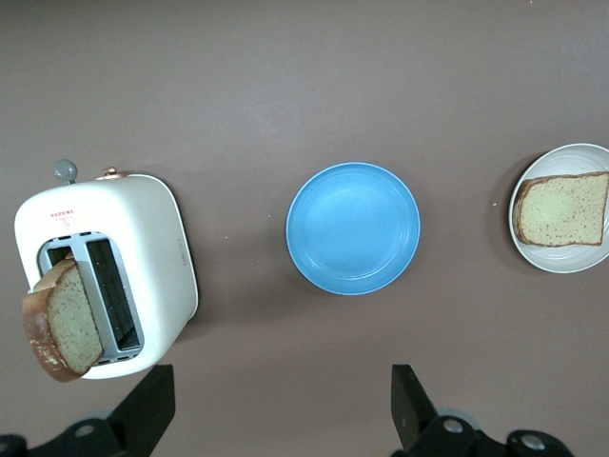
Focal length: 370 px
From the fingertips, how would one move along the gripper's axes to arrive at the blue plate seen at 354,221? Measure in centimeters. No need to be exact.
Right 8 cm / up 4 cm / forward 40 cm
From the fingertips, how would one move along the gripper's axes to arrive at the toaster seen at 117,221? Measure in centimeters. No need to be exact.
Left 19 cm / up 5 cm / forward 23 cm
Which way is the bread slice seen at 58,316 from the gripper, left or right?
Left
How far forward until the jaws are level with the bread slice seen at 58,316? Measure in centimeters. No need to be exact.
18 cm
